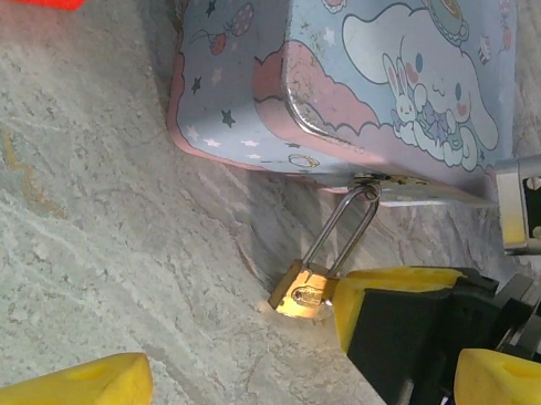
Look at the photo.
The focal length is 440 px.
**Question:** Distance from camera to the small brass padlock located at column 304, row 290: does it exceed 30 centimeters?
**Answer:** no

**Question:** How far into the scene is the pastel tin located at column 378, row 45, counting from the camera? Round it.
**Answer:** It's 16 centimeters away.

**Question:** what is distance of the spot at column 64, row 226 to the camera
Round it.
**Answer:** The camera is 16 centimeters from the spot at column 64, row 226.

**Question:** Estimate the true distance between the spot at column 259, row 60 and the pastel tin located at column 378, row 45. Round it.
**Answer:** That's roughly 5 centimeters.

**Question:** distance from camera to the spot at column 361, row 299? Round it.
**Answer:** It's 20 centimeters away.

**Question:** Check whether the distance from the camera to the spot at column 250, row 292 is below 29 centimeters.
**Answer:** yes

